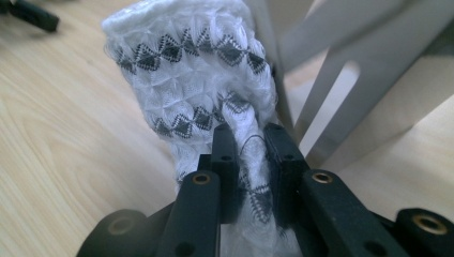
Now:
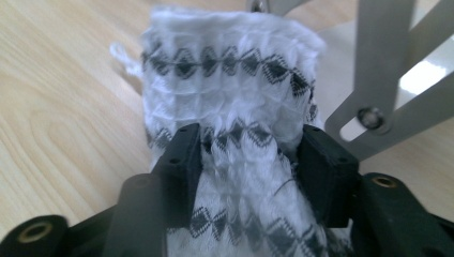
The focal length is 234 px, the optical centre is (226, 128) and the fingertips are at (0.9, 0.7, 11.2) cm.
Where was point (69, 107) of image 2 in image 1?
[102, 162]
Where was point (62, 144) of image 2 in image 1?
[99, 189]
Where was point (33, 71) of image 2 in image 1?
[76, 137]
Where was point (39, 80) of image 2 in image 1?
[80, 144]
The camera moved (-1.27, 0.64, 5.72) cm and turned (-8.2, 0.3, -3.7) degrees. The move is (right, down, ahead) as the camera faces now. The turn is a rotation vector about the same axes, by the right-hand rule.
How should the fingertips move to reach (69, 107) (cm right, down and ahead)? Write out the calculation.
Match in image 1: (102, 162)
Lens distortion: small
With the camera's turn undone = (102, 162) rotated by (8.2, -0.3, 3.7) degrees = (101, 120)
Shift in x = 101 - 69 = 32 px
Pixels from centre = 101 - 226 = -125 px
Depth = (focal length * move right - pixels from centre * move ahead) / shift = (234 * (-1.27) - (-125) * 5.72) / 32 = (-297.18 - (-715)) / 32 = 417.82 / 32 = 13.1 cm
Right of the camera = (x - centre x) * depth / focal length = (69 - 226) * 13.1 / 234 = -8.8 cm
Down from the camera = (y - centre y) * depth / focal length = (107 - 128) * 13.1 / 234 = -1.2 cm
From the fingertips = (right, down, depth) - fingertips = (-8.8, -1.2, 13.1) - (0.9, 0.7, 11.2) = (-9.7, -1.9, 1.9) cm
Would closing now pinch that exact spot? no
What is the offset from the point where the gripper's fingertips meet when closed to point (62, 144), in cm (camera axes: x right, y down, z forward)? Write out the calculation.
Match in image 1: (99, 189)
Lens distortion: small
With the camera's turn undone = (99, 189) rotated by (8.2, -0.3, 3.7) degrees = (98, 146)
Shift in x = 98 - 62 = 36 px
Pixels from centre = 98 - 226 = -128 px
Depth = (focal length * move right - pixels from centre * move ahead) / shift = (234 * (-1.27) - (-128) * 5.72) / 36 = (-297.18 - (-732.16)) / 36 = 434.98 / 36 = 12.1 cm
Right of the camera = (x - centre x) * depth / focal length = (62 - 226) * 12.1 / 234 = -8.5 cm
Down from the camera = (y - centre y) * depth / focal length = (144 - 128) * 12.1 / 234 = 0.8 cm
From the fingertips = (right, down, depth) - fingertips = (-8.5, 0.8, 12.1) - (0.9, 0.7, 11.2) = (-9.4, 0.1, 0.9) cm
Would closing now pinch that exact spot? no
